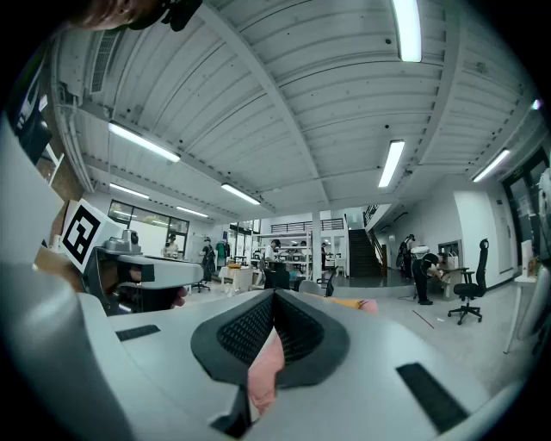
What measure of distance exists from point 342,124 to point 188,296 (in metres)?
4.474

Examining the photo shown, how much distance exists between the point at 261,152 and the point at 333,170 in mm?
1464

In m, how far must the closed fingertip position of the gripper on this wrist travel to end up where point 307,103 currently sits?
1.845

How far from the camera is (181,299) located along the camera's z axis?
5.83 inches

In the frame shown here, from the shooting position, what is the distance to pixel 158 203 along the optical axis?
13.347 feet

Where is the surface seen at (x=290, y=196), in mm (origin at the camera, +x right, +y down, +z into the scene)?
(410, -767, 3679)

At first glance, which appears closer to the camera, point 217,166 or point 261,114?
point 261,114

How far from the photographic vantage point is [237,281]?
3246mm

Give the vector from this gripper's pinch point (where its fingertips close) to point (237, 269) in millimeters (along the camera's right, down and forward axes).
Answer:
(-1038, 1170, 3176)

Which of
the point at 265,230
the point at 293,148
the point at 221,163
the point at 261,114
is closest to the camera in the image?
the point at 261,114

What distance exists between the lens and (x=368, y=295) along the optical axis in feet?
8.959

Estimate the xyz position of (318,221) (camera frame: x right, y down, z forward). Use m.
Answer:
(1.260, -0.048, 3.805)

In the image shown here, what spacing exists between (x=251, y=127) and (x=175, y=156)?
1.187 m

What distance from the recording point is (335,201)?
365.5 cm

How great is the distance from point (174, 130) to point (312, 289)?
333.7 cm

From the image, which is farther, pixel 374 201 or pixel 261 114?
pixel 374 201

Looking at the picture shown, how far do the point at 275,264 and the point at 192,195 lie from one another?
10.944 feet

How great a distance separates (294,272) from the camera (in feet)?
11.339

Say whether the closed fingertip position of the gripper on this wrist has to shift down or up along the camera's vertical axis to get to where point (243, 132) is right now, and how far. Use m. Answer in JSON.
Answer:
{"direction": "up", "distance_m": 1.371}

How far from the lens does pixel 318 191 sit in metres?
3.264

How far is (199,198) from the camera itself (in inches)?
149.26

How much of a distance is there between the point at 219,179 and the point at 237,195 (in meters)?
1.052

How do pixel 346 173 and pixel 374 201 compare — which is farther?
pixel 374 201

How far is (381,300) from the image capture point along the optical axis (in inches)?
93.58

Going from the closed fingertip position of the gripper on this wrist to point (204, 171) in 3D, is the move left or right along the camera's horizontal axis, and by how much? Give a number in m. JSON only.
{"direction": "left", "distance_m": 1.403}

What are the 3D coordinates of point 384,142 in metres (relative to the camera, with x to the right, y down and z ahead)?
(1.695, -1.270, 1.487)

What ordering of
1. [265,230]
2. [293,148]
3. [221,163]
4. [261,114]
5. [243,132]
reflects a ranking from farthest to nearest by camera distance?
[265,230] > [221,163] > [293,148] > [243,132] > [261,114]
